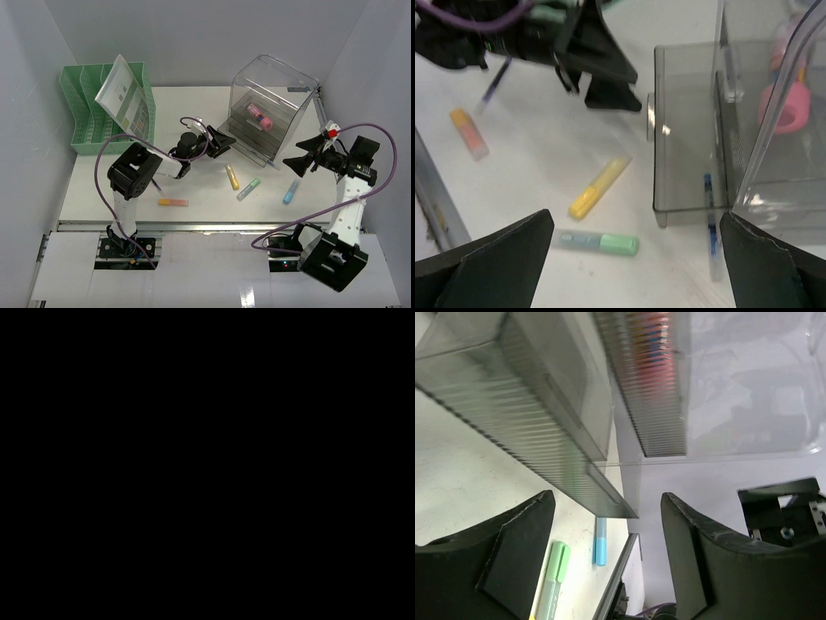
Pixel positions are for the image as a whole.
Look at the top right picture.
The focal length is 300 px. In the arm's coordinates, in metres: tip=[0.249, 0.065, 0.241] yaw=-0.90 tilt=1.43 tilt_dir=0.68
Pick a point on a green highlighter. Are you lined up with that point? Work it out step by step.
Green highlighter: pixel (598, 243)
Where the gripper would land if it went straight down: (660, 301)
Offset right in the image ≈ -0.076 m
Offset up in the image ≈ 0.068 m
Image right, in the arm's axes = (cos(yaw), sin(yaw)) = (cos(-0.90), sin(-0.90)) = (0.622, -0.783)
Image up, in the arm's axes = (-sin(yaw), cos(yaw)) = (0.783, 0.622)
Move = offset right × image right + offset up × image up = -0.076 × (0.622, -0.783) + 0.068 × (0.783, 0.622) = (0.006, 0.102) m
Goal = tip + move = (0.249, 0.065) + (0.006, 0.102) = (0.255, 0.167) m
Distance to move = √(0.006² + 0.102²) = 0.102 m
Lined up (within 0.02 m)? 0.102 ≥ 0.02, so no
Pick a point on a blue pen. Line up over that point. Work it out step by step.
Blue pen: pixel (710, 224)
Where the gripper would land if it went straight down: (660, 301)
Offset right in the image ≈ 0.066 m
Offset up in the image ≈ 0.091 m
Image right, in the arm's axes = (cos(yaw), sin(yaw)) = (cos(-0.90), sin(-0.90)) = (0.622, -0.783)
Image up, in the arm's axes = (-sin(yaw), cos(yaw)) = (0.783, 0.622)
Move = offset right × image right + offset up × image up = 0.066 × (0.622, -0.783) + 0.091 × (0.783, 0.622) = (0.112, 0.005) m
Goal = tip + move = (0.249, 0.065) + (0.112, 0.005) = (0.361, 0.070) m
Distance to move = √(0.112² + 0.005²) = 0.112 m
Lined up already (within 0.02 m)? 0.112 ≥ 0.02, so no
